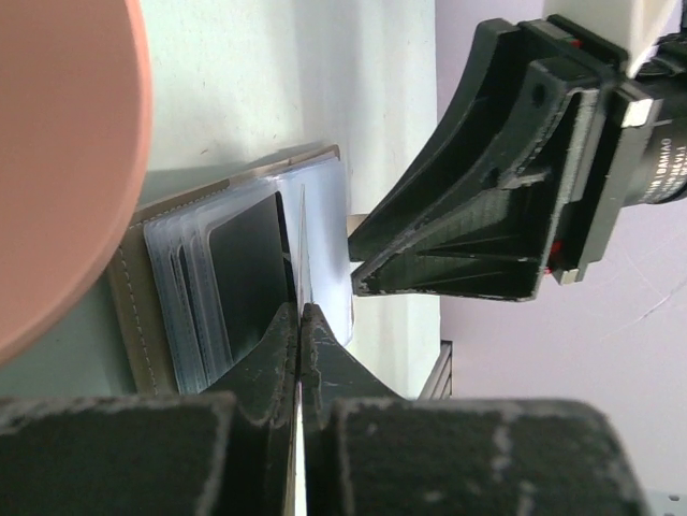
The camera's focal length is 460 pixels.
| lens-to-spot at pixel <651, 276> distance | 57.3 centimeters |
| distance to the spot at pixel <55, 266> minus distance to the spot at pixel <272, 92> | -13.0 centimeters |
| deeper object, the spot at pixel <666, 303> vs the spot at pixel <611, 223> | the spot at pixel <666, 303> |
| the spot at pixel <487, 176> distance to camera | 17.9 centimeters |
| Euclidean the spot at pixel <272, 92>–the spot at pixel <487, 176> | 9.2 centimeters |
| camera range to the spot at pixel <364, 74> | 30.1 centimeters |
